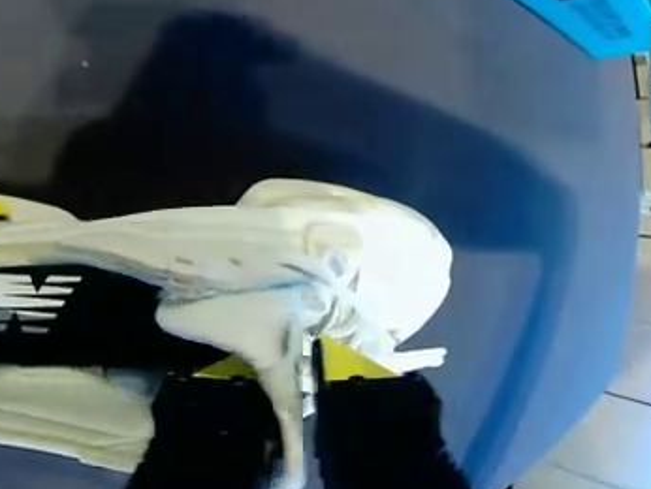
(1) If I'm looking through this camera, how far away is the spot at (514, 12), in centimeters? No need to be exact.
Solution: 33
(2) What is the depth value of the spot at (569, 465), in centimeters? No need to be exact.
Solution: 165
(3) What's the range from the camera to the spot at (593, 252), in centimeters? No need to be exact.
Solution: 49
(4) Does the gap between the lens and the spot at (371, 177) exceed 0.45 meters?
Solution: nope
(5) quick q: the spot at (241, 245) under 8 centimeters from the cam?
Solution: nope
